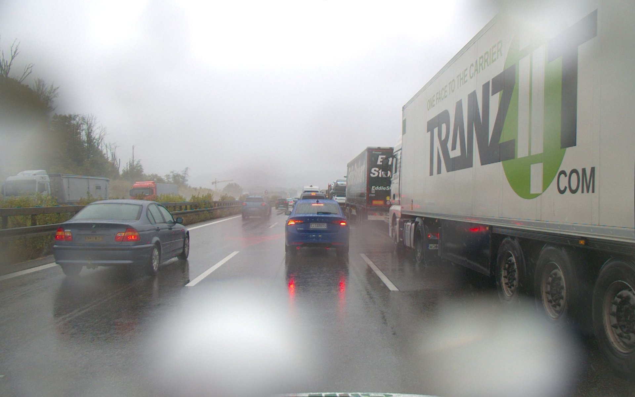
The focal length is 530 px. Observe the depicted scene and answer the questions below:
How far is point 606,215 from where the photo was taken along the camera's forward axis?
466 centimetres

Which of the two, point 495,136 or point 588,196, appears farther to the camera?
point 495,136

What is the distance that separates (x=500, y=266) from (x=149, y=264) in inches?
248

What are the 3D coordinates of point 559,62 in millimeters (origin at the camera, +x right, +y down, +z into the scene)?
(2531, -1354, 5703)

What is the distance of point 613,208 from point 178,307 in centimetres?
546

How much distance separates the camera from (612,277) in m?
4.28

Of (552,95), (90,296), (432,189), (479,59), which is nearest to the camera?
(552,95)

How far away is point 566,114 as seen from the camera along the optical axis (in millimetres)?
5562

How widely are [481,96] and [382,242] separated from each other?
18.7 metres

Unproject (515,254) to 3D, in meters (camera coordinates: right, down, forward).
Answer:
(2.45, 0.71, 6.78)

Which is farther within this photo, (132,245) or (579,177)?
(132,245)

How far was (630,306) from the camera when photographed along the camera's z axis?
175 inches

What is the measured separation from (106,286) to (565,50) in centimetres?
774

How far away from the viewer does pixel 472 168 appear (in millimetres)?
8763

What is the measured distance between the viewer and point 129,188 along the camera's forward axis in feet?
30.6

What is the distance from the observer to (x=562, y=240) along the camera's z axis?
5291mm

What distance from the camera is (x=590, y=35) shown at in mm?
4977

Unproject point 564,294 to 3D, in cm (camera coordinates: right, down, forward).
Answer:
(224, 87, 493)

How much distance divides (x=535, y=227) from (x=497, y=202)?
1.37 meters

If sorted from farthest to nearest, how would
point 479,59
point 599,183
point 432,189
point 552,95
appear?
point 432,189 > point 479,59 > point 552,95 > point 599,183

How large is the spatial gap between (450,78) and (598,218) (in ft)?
18.7

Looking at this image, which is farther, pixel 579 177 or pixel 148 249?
pixel 148 249

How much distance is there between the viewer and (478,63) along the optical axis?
28.0ft
